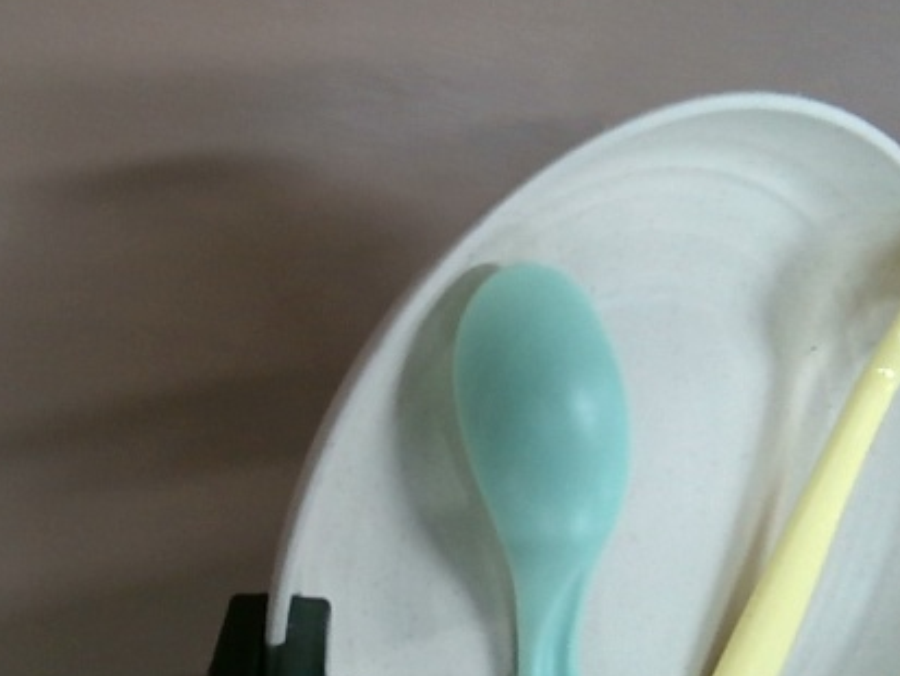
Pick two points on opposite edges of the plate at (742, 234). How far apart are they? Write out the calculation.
Physical size ~ 12.3 cm
Opposite edges: (582, 649), (796, 96)
Size in the image = sqrt((796 - 582)**2 + (649 - 96)**2) = 593 px
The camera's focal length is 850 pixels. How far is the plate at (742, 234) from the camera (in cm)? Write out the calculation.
Distance = focal length * physical size / size in the image = 850 * 12.3 / 593 = 17.6 cm
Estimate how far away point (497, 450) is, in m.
0.154
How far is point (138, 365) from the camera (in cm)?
24.1
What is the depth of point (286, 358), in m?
0.259
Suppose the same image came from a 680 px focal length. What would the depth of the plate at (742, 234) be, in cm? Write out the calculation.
Distance = focal length * physical size / size in the image = 680 * 12.3 / 593 = 14.1 cm
